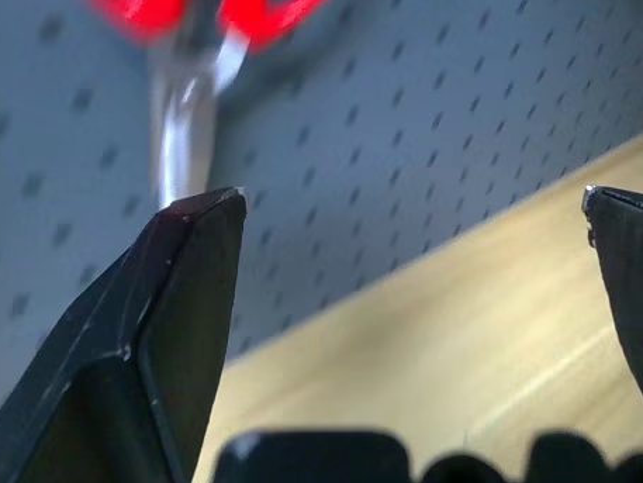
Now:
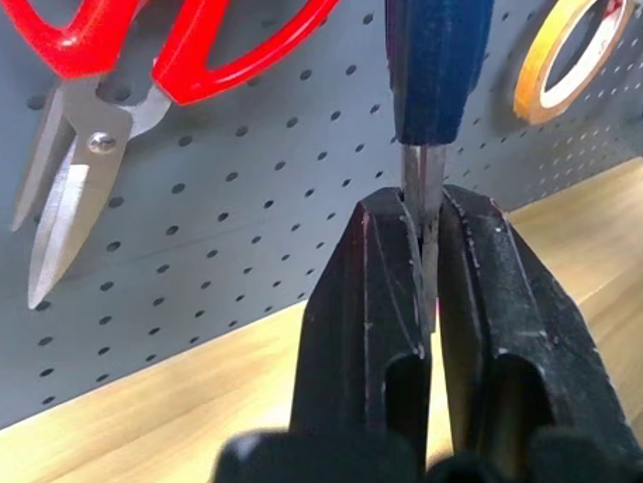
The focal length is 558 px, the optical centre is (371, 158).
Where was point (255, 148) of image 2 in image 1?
[368, 81]
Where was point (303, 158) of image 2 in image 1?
[420, 85]
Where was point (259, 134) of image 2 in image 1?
[369, 66]
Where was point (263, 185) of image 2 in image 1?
[387, 118]
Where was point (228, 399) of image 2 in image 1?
[400, 331]
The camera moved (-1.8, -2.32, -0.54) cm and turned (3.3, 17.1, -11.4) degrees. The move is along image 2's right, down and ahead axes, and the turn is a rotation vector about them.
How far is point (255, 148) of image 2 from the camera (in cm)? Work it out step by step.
Same point in image 1: (368, 81)
Lens distortion: small
With the camera's turn undone = (368, 81) rotated by (-3.3, -17.1, 11.4) degrees = (211, 95)
Disparity in y = 95 − 148 = -53 px
Pixels from centre = 95 − 158 = -63 px
Depth = (focal length × move down − pixels from centre × move ahead) / disparity = (558 × (-2.32) − (-63) × (-0.54)) / (-53) = (-1294.56 − 34.02) / (-53) = -1328.58 / (-53) = 25.1 cm
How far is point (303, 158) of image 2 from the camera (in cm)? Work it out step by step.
Same point in image 1: (420, 85)
Lens distortion: small
With the camera's turn undone = (420, 85) rotated by (-3.3, -17.1, 11.4) degrees = (263, 111)
Disparity in y = 111 − 158 = -47 px
Pixels from centre = 111 − 158 = -47 px
Depth = (focal length × move down − pixels from centre × move ahead) / disparity = (558 × (-2.32) − (-47) × (-0.54)) / (-47) = (-1294.56 − 25.38) / (-47) = -1319.94 / (-47) = 28.1 cm
